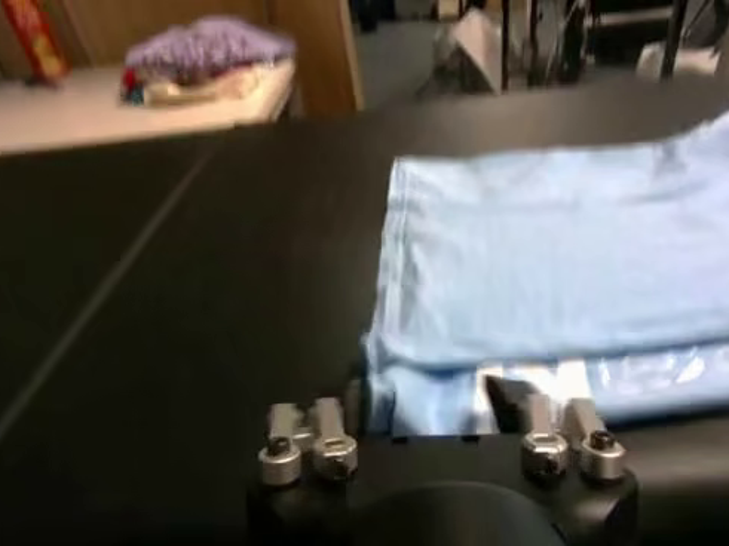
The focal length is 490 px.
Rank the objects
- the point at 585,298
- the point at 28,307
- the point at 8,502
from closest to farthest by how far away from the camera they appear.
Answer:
the point at 8,502 < the point at 585,298 < the point at 28,307

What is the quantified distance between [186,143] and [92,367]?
18.25 inches

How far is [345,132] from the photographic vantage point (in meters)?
0.675

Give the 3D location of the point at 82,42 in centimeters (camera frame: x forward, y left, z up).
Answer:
(131.9, 72.6, 59.7)

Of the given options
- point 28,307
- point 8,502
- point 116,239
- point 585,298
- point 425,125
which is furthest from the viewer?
point 425,125

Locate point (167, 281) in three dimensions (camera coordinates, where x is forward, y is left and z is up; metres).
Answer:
(0.429, 0.166, -0.007)

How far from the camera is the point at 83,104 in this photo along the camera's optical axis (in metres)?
1.040

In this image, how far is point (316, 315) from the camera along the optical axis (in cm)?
36.0

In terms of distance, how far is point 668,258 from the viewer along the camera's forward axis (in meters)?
0.345

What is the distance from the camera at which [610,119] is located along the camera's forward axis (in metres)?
0.587

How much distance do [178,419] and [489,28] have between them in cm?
363.5

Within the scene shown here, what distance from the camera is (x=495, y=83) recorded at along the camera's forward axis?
315.8 cm

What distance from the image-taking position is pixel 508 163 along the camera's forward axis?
500 mm

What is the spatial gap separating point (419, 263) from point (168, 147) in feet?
1.645

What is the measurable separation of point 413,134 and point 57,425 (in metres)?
0.494

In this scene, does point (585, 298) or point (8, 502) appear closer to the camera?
point (8, 502)

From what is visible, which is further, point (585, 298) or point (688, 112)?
point (688, 112)

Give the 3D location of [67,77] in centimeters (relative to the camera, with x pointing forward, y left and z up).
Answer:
(126.3, 73.0, 48.2)

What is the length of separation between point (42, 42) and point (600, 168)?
127.6 centimetres

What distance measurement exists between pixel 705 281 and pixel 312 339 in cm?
27.7

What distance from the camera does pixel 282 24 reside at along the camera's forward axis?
130.6 cm

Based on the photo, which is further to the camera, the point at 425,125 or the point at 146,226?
the point at 425,125

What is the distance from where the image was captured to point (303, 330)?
348 millimetres
